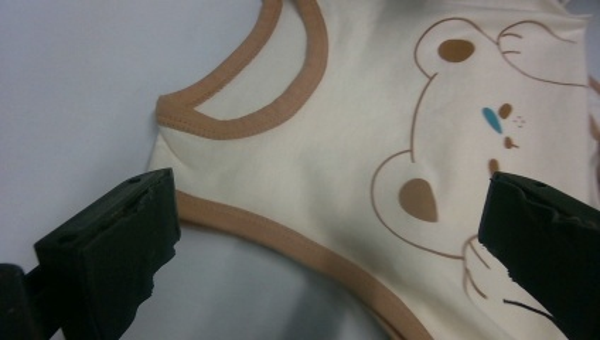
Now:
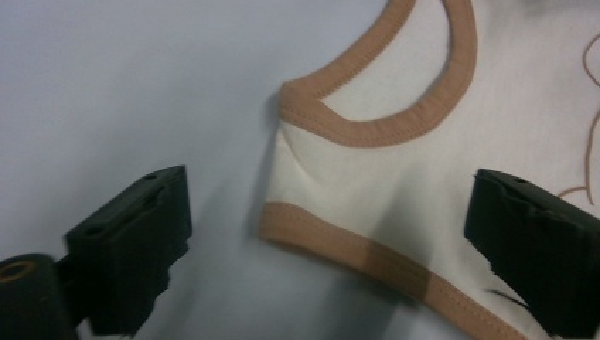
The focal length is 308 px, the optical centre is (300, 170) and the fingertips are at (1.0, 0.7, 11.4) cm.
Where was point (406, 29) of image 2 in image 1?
[270, 44]
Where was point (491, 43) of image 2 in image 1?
[340, 48]
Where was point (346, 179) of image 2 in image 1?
[215, 164]
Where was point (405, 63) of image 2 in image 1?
[267, 70]
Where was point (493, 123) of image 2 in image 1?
[339, 110]
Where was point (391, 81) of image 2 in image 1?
[255, 86]
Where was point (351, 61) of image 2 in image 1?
[222, 74]
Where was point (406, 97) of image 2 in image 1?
[268, 96]
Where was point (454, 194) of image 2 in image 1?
[306, 167]
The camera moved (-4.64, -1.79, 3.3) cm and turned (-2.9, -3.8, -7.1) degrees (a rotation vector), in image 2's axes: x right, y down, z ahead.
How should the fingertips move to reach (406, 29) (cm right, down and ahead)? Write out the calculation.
Match in image 1: (270, 44)
Lens distortion: small
With the camera's turn undone = (270, 44) rotated by (2.9, 3.8, 7.1) degrees = (307, 24)
Shift in x = 307 − 406 = -99 px
Pixels from centre = 307 − 300 = 7 px
Depth = (focal length × move right − pixels from centre × move ahead) ÷ shift = (308 × (-4.64) − 7 × 3.3) ÷ (-99) = (-1429.12 − 23.1) ÷ (-99) = -1452.22 ÷ (-99) = 14.7 cm
Right of the camera = (x − centre x) × depth ÷ focal length = (406 − 300) × 14.7 ÷ 308 = 5.1 cm
Down from the camera = (y − centre y) × depth ÷ focal length = (29 − 170) × 14.7 ÷ 308 = -6.7 cm
Offset = (right, down, depth) − fingertips = (5.1, -6.7, 14.7) − (1.0, 0.7, 11.4) = (4.1, -7.4, 3.3) cm
Would closing now pinch that exact spot? no
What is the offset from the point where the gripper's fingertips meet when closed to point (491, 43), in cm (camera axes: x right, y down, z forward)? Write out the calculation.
Match in image 1: (340, 48)
Lens distortion: small
With the camera's turn undone = (340, 48) rotated by (2.9, 3.8, 7.1) degrees = (378, 35)
Shift in x = 378 − 491 = -113 px
Pixels from centre = 378 − 300 = 78 px
Depth = (focal length × move right − pixels from centre × move ahead) ÷ shift = (308 × (-4.64) − 78 × 3.3) ÷ (-113) = (-1429.12 − 257.4) ÷ (-113) = -1686.52 ÷ (-113) = 14.9 cm
Right of the camera ≈ 9.3 cm
Down from the camera ≈ -6.3 cm
Offset = (right, down, depth) − fingertips = (9.3, -6.3, 14.9) − (1.0, 0.7, 11.4) = (8.3, -7.0, 3.5) cm
Would closing now pinch that exact spot? no
